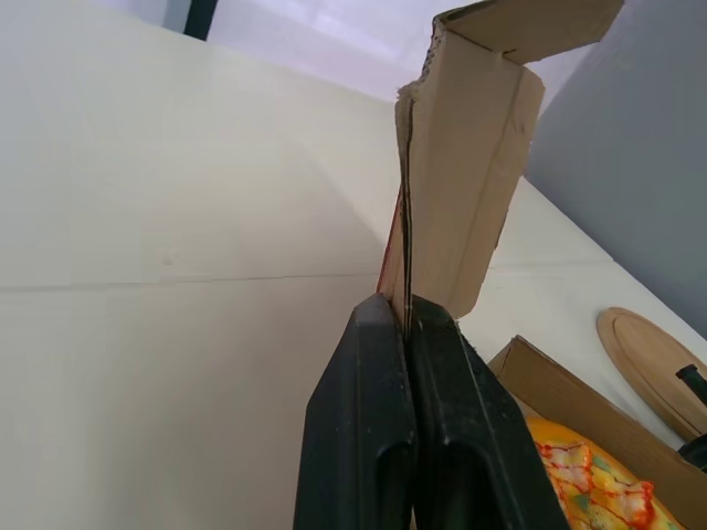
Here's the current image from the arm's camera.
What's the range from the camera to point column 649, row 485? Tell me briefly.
Somewhere near 0.233 meters.
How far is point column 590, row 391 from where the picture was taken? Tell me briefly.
Maybe 0.277 meters.
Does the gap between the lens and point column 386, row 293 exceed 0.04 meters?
Yes
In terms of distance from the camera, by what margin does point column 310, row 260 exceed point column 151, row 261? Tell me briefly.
By about 0.069 meters.
